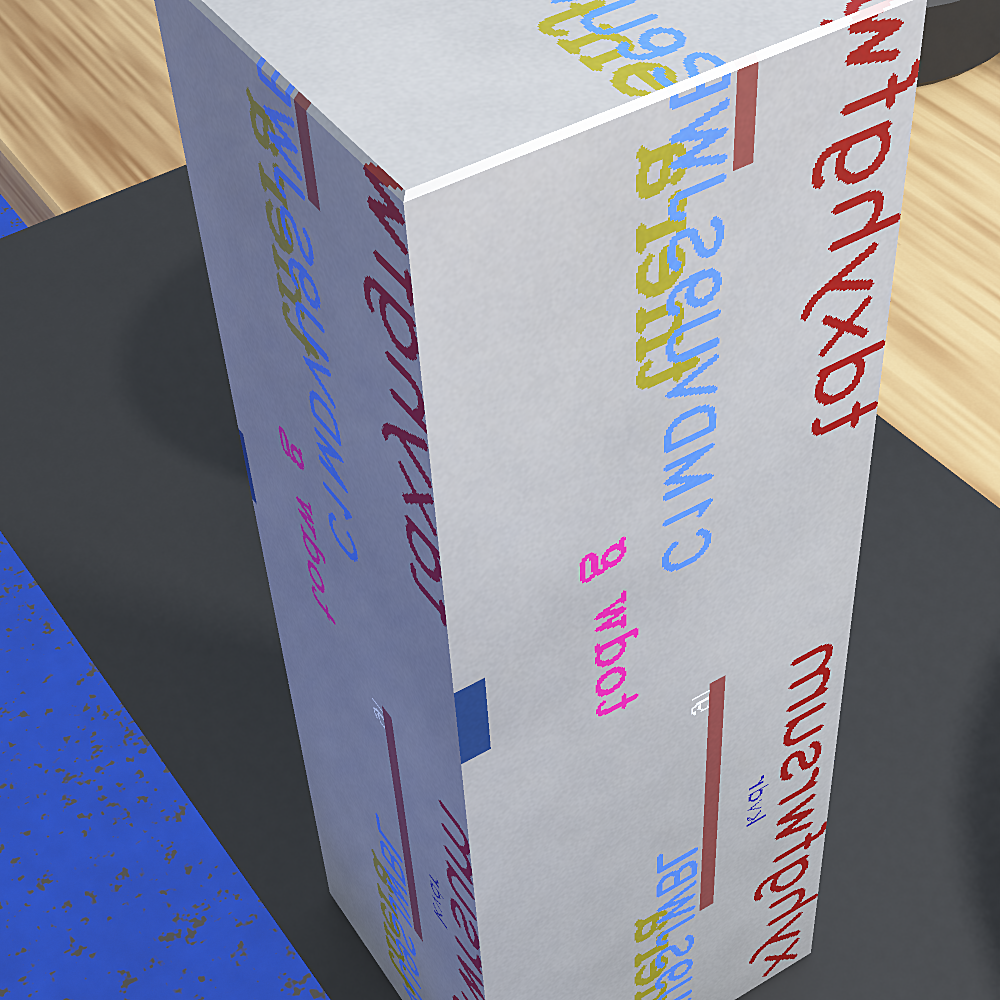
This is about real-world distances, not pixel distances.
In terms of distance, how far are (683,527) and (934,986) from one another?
0.15m

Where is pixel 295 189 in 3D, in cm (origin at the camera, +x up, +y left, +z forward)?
(3.8, 2.5, 22.9)

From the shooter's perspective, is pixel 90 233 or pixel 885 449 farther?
pixel 90 233

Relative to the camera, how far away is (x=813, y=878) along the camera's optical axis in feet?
1.16

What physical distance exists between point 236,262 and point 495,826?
9.3 centimetres

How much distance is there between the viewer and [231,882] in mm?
1505

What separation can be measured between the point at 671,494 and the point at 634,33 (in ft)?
0.22

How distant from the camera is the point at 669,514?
10.24 inches

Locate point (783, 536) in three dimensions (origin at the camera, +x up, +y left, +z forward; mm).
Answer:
(-5, -42, 279)

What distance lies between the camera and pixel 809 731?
0.32 m

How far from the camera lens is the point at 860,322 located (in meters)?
0.26

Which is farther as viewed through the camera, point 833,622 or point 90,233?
point 90,233

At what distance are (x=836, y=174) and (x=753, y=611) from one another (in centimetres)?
7.7

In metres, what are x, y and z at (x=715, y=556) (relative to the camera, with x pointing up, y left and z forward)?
(-0.008, -0.032, 0.273)

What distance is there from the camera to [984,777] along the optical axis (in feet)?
1.32

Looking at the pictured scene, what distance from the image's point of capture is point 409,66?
21.9 centimetres

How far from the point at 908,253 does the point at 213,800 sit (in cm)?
26.2

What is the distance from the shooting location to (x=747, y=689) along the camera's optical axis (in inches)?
11.80

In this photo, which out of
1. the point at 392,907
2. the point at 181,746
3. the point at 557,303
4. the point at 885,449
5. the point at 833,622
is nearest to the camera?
the point at 557,303

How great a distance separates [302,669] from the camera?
1.079ft

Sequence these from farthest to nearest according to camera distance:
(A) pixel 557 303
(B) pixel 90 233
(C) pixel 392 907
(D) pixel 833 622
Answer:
(B) pixel 90 233 > (C) pixel 392 907 > (D) pixel 833 622 > (A) pixel 557 303

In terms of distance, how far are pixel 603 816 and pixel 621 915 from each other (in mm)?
31

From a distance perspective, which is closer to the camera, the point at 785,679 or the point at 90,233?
the point at 785,679
